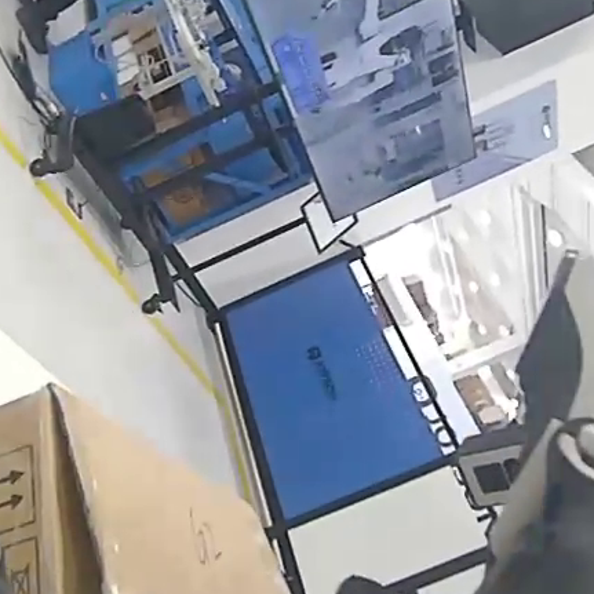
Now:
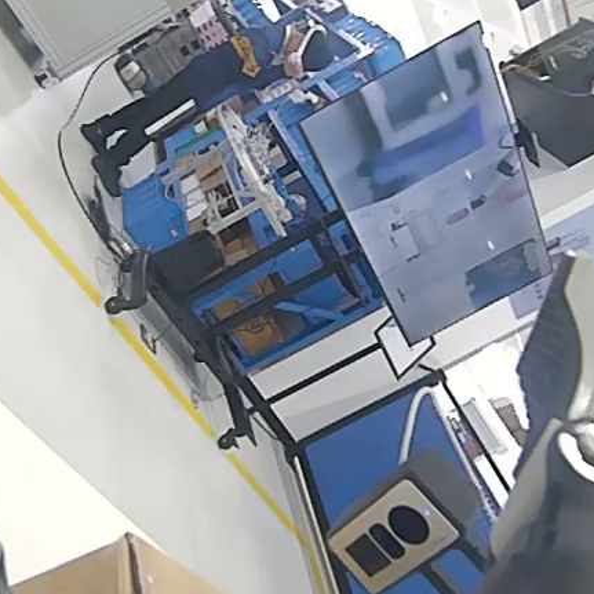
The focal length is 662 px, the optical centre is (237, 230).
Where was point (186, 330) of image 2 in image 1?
[113, 195]
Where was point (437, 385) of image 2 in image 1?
[356, 260]
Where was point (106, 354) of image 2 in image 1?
[32, 219]
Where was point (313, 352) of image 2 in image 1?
[239, 223]
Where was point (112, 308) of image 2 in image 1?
[37, 170]
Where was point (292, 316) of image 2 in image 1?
[221, 187]
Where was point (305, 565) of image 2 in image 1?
[220, 421]
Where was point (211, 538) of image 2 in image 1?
[132, 395]
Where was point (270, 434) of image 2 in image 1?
[193, 301]
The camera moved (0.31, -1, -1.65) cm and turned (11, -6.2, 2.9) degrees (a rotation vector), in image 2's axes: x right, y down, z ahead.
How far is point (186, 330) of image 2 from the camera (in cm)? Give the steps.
Match in image 1: (113, 195)
Lens distortion: small
With the camera's turn undone = (113, 195) rotated by (-11, 6.2, -2.9) degrees = (187, 327)
Parallax in y = 327 - 330 = -3 px, too small to triangulate
Depth by eye ~ 303.5 cm
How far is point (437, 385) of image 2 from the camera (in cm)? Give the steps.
Match in image 1: (356, 260)
Lens distortion: small
With the camera's turn undone = (356, 260) rotated by (-11, 6.2, -2.9) degrees = (441, 384)
Parallax in x = 441 - 437 = 4 px, too small to triangulate
Depth by eye ~ 396.5 cm
